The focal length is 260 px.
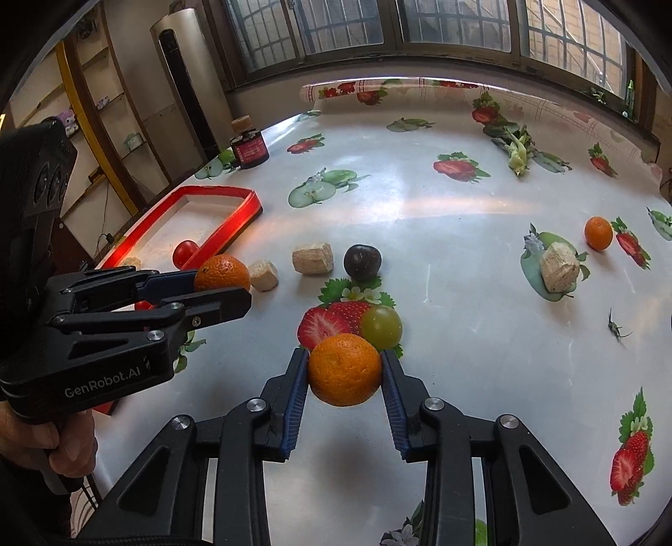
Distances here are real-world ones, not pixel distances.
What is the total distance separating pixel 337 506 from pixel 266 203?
31.4cm

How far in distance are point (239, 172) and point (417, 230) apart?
0.339 m

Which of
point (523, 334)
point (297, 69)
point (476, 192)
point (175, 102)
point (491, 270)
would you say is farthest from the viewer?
point (175, 102)

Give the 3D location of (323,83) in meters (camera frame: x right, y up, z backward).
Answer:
(-0.044, 0.463, -0.445)

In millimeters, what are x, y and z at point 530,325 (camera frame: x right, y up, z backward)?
(135, -26, -149)

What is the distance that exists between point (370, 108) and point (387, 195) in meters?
0.373

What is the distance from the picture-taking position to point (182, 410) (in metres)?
0.155

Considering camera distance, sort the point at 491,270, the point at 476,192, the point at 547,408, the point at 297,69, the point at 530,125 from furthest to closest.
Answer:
the point at 297,69, the point at 530,125, the point at 476,192, the point at 491,270, the point at 547,408

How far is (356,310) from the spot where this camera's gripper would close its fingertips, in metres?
0.061

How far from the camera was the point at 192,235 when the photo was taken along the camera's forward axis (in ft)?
0.951

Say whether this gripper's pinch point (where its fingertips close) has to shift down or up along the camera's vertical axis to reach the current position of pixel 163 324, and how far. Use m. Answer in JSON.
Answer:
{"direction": "up", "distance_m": 0.022}

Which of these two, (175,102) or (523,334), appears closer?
(523,334)

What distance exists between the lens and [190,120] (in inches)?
52.81

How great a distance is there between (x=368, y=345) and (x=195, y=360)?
15.2 centimetres

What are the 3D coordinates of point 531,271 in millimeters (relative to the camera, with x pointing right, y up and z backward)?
(159, 15, -174)

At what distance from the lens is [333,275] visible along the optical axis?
0.208 meters

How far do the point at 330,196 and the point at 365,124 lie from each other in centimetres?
27.5

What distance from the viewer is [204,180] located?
392 millimetres

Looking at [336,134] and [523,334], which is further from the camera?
[336,134]

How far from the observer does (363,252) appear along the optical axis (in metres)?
0.187

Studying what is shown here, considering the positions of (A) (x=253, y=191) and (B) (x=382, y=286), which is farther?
(A) (x=253, y=191)

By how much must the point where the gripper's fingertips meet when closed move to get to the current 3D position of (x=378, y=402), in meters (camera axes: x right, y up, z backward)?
(0.020, -0.031, -0.014)

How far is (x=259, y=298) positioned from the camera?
0.208 m

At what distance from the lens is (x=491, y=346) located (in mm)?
148

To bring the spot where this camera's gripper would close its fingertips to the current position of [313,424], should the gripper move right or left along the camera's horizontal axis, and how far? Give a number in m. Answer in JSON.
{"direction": "left", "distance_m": 0.018}

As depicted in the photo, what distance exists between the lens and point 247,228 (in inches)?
10.88

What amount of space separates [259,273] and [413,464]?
175mm
